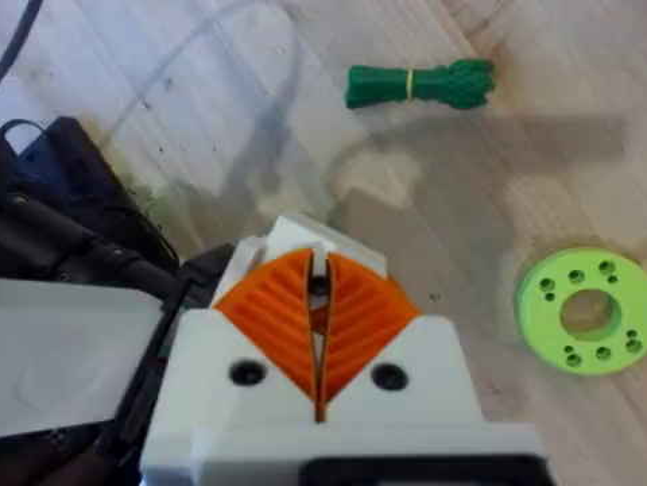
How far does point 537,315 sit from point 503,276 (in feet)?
0.115

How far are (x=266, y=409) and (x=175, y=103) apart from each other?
0.337 meters

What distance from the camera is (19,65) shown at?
41.4cm

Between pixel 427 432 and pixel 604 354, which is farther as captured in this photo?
pixel 604 354

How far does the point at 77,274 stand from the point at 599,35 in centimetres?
33.8

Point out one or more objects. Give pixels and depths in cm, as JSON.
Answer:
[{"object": "vegetable", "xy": [419, 84], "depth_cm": 32.9}]

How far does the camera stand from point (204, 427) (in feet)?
0.334

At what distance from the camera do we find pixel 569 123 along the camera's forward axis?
334mm

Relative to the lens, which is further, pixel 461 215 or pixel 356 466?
pixel 461 215

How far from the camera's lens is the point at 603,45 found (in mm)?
320

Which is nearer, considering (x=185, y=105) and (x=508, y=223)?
(x=508, y=223)

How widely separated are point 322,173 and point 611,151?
19.6cm

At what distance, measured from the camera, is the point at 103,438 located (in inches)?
8.71

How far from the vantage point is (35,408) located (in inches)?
7.13

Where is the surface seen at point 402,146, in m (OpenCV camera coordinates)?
(0.057, -0.070, 0.361)

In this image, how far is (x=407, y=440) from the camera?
0.315 ft

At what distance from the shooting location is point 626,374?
0.362 m

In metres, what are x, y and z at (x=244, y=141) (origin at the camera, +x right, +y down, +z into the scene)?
(-0.062, -0.080, 0.385)
